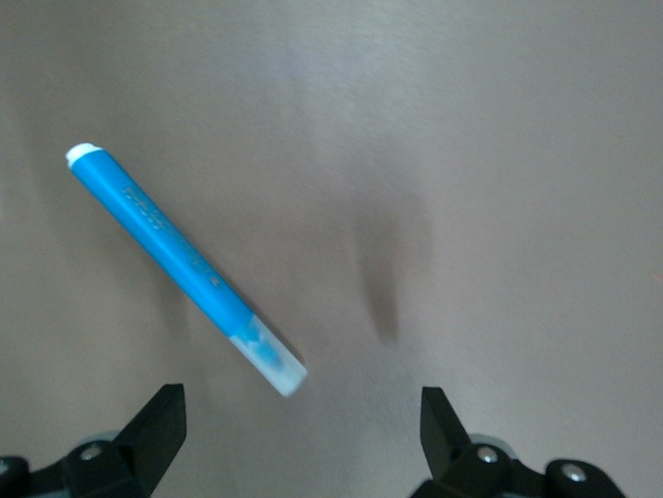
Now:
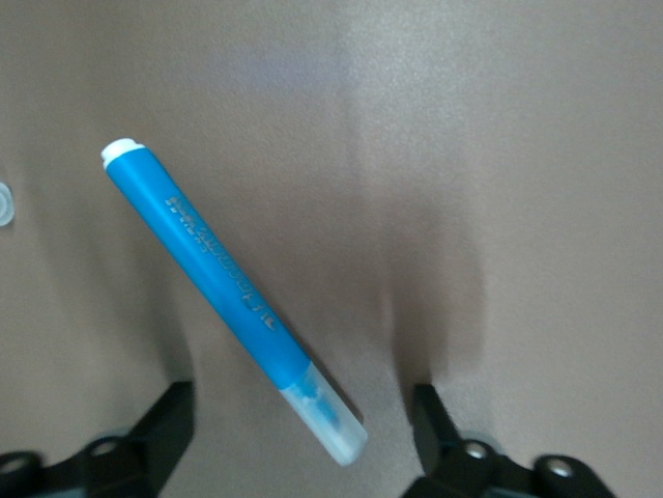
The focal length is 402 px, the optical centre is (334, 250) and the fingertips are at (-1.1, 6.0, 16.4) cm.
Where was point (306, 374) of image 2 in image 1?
[250, 322]
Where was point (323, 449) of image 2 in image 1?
[270, 385]
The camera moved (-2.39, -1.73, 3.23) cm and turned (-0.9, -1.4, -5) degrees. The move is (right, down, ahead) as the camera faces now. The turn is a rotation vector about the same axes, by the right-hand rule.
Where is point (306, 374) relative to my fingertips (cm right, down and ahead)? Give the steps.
In image 1: (250, 322)
Lens distortion: small
Corrected for the turn = (250, 322) rotated by (0.9, 1.4, 5) degrees = (255, 308)
Parallax in y = 308 - 374 = -66 px
Pixels from centre = 308 - 250 = 58 px
Depth = (focal length * move down - pixels from centre * move ahead) / parallax = (402 * (-1.73) - 58 * 3.23) / (-66) = (-695.46 - 187.34) / (-66) = -882.8 / (-66) = 13.4 cm
Right of the camera = (x - centre x) * depth / focal length = (306 - 334) * 13.4 / 402 = -0.9 cm
Down from the camera = (y - centre y) * depth / focal length = (374 - 250) * 13.4 / 402 = 4.1 cm
Offset = (right, down, depth) - fingertips = (-0.9, 4.1, 13.4) - (-1.1, 6.0, 16.4) = (0.2, -1.9, -3.0) cm
If I closed now, would that point be between the fingertips? no
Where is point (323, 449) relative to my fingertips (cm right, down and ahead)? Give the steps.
In image 1: (270, 385)
Lens distortion: small
Corrected for the turn = (270, 385) rotated by (0.9, 1.4, 5) degrees = (269, 372)
Parallax in y = 372 - 449 = -77 px
Pixels from centre = 372 - 250 = 122 px
Depth = (focal length * move down - pixels from centre * move ahead) / parallax = (402 * (-1.73) - 122 * 3.23) / (-77) = (-695.46 - 394.06) / (-77) = -1089.52 / (-77) = 14.1 cm
Right of the camera = (x - centre x) * depth / focal length = (323 - 334) * 14.1 / 402 = -0.4 cm
Down from the camera = (y - centre y) * depth / focal length = (449 - 250) * 14.1 / 402 = 7.0 cm
Offset = (right, down, depth) - fingertips = (-0.4, 7.0, 14.1) - (-1.1, 6.0, 16.4) = (0.7, 1.0, -2.3) cm
If I closed now, would that point be between the fingertips? yes
